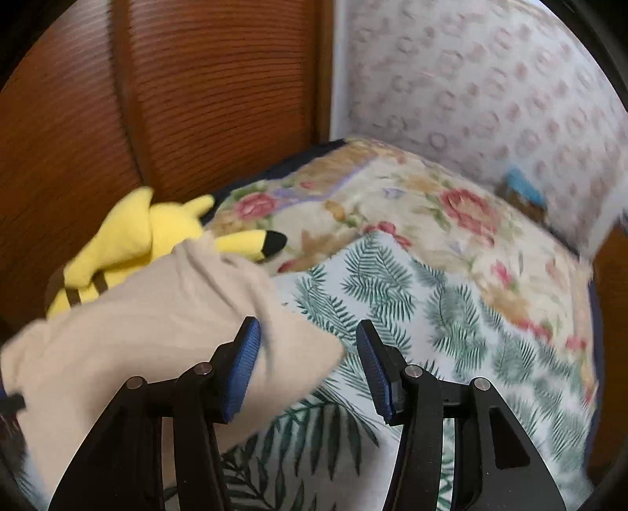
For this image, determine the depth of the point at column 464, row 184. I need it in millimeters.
847 mm

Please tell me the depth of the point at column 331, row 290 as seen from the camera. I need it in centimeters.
45.4 cm

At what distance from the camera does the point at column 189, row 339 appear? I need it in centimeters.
11.0 cm

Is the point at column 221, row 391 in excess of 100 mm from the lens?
nope

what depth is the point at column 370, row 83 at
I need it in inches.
54.2 in

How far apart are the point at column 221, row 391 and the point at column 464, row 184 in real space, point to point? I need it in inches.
43.9 in

